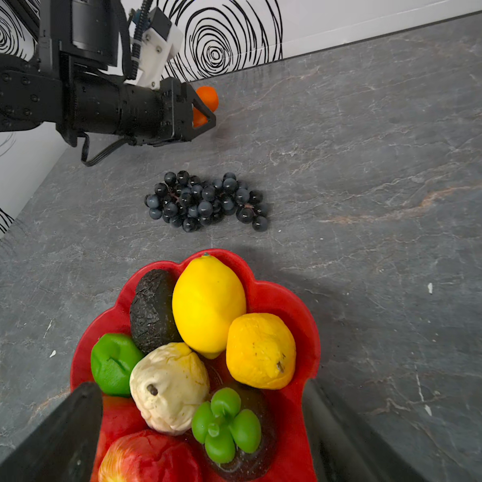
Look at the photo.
> The lemon at (207,297): how far in front of the fingers, along the direction the hand points? A rough figure will do.
124 mm.
> Forward distance along the gripper's axis, fingertips to the dark avocado at (154,328)? A rough figure will do.
133 mm.
> Which way should the end effector shift to line up with the dark avocado at (154,328), left or right?
Left.
